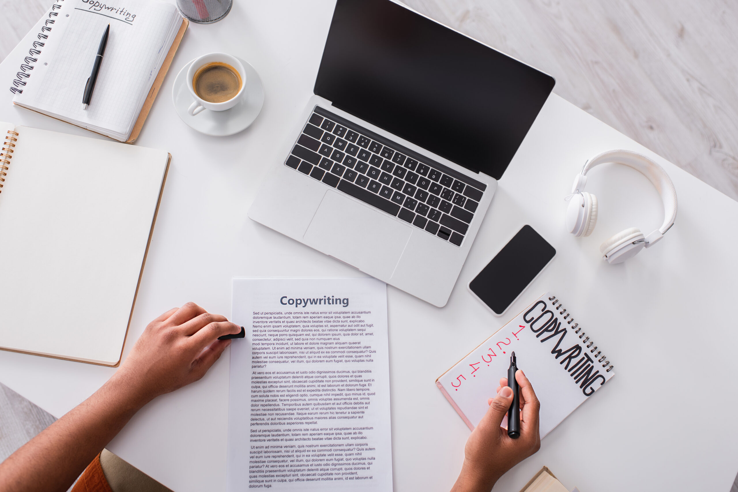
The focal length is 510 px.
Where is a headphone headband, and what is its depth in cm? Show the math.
Pixel: (647, 172)
Edges: (603, 152), (676, 211)
Size in pixels = sqrt((676 - 603)^2 + (211 - 152)^2) = 94 px
Actual size: about 13.9 cm
Depth = focal length * actual size / size in pixels = 510 * 13.9 / 94 = 75.4 cm
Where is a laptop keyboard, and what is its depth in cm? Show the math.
Pixel: (387, 175)
Edges: (299, 136), (472, 217)
Size in pixels = sqrt((472 - 299)^2 + (217 - 136)^2) = 191 px
Actual size: about 27.8 cm
Depth = focal length * actual size / size in pixels = 510 * 27.8 / 191 = 74.2 cm
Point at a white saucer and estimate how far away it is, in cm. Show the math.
Pixel: (226, 116)
Edges: (174, 108), (263, 103)
Size in pixels = sqrt((263 - 174)^2 + (108 - 103)^2) = 89 px
Actual size: about 13.2 cm
Depth = focal length * actual size / size in pixels = 510 * 13.2 / 89 = 75.6 cm
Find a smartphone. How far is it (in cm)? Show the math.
Pixel: (512, 270)
Edges: (483, 302), (542, 237)
Size in pixels = sqrt((542 - 483)^2 + (302 - 237)^2) = 88 px
Actual size: about 12.9 cm
Depth = focal length * actual size / size in pixels = 510 * 12.9 / 88 = 74.8 cm
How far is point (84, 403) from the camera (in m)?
0.674
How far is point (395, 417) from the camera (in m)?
0.709
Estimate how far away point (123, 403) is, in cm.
66.6
